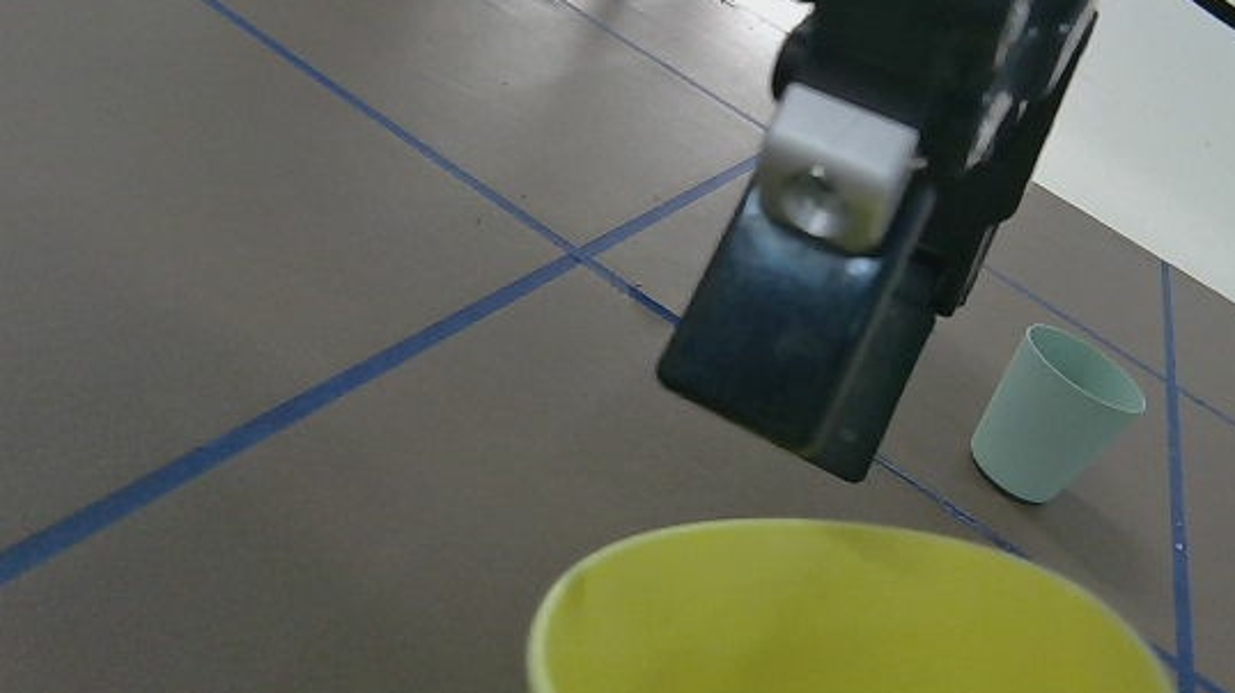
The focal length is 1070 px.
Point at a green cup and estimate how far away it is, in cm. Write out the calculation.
Position in the image: (1063, 402)
Endpoints: (984, 472), (1103, 354)
Span in pixels = sqrt((1103 - 984)^2 + (472 - 354)^2) = 168 px
Actual span ≈ 10.3 cm
Distance = focal length * actual span / span in pixels = 1070 * 10.3 / 168 = 65.6 cm
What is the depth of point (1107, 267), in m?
1.13
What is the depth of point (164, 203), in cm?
49.2
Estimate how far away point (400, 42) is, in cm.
77.0
